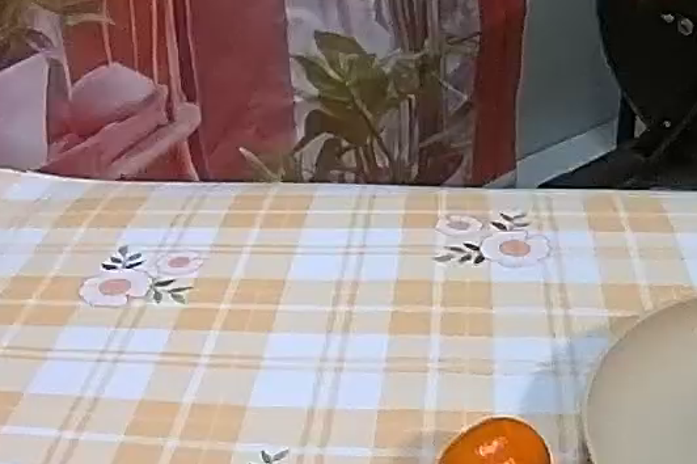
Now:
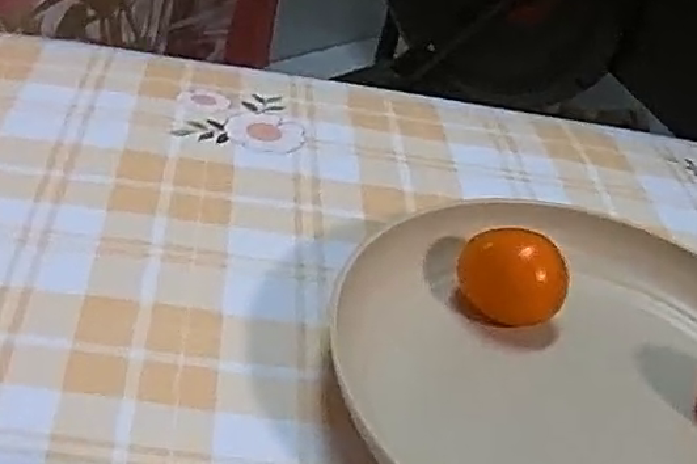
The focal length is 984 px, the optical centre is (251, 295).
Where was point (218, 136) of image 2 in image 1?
[475, 257]
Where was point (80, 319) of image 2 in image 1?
[377, 429]
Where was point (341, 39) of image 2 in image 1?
[583, 127]
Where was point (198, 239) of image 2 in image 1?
[468, 350]
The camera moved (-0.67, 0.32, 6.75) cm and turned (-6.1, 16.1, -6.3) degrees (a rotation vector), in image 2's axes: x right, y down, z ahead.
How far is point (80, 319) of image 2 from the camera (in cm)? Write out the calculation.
Same point in image 1: (377, 429)
Lens distortion: small
Corrected for the turn = (377, 429) rotated by (6.1, -16.1, 6.3) degrees = (89, 321)
Parallax in x = 89 - 80 = 9 px, too small to triangulate
Estimated depth ≈ 33.1 cm
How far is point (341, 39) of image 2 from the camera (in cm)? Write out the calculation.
Same point in image 1: (583, 127)
Lens distortion: too large to triangulate
Estimated depth ≈ 170.1 cm
